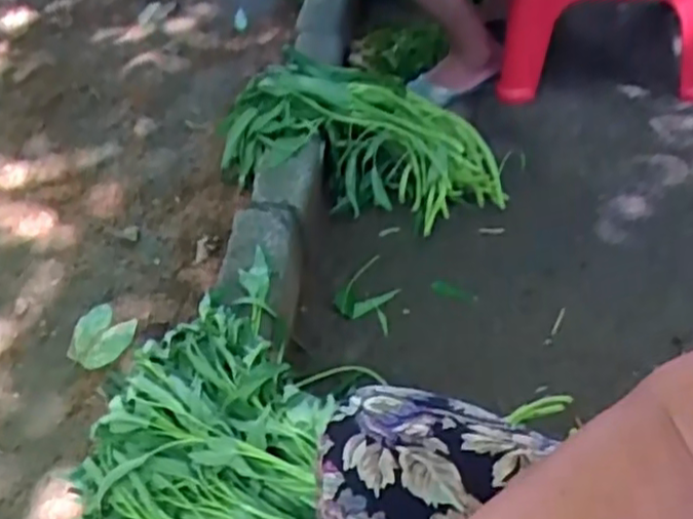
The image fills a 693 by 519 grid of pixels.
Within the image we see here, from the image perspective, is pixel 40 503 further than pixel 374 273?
No

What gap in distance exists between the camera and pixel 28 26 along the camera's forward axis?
1779mm

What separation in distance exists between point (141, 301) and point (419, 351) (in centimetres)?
42.0

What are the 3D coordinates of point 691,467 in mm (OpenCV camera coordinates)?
(142, 85, 288)

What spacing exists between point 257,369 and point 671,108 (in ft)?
3.22

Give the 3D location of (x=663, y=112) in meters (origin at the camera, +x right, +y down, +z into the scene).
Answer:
(0.590, -0.274, 1.303)

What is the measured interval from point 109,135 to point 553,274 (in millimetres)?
830

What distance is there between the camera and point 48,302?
3.494 ft

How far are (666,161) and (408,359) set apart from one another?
1.985ft

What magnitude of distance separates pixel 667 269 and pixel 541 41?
57.5 centimetres

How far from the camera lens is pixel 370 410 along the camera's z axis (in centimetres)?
41.4

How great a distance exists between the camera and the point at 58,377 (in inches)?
38.38

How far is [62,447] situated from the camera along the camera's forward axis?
2.968ft

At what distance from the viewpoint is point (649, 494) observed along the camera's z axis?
287mm

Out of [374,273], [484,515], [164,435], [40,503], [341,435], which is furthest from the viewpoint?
[374,273]

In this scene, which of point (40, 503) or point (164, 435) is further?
point (40, 503)

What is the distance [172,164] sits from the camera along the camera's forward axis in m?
1.25

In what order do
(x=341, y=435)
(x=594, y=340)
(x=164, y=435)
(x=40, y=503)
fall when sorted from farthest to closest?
(x=594, y=340) → (x=40, y=503) → (x=164, y=435) → (x=341, y=435)

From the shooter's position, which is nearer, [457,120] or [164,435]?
[164,435]

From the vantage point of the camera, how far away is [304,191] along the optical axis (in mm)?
1028

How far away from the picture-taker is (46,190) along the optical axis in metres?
1.27

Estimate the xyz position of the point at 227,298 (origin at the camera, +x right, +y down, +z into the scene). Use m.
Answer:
(-0.152, 0.051, 0.908)

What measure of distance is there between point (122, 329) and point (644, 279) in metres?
0.74
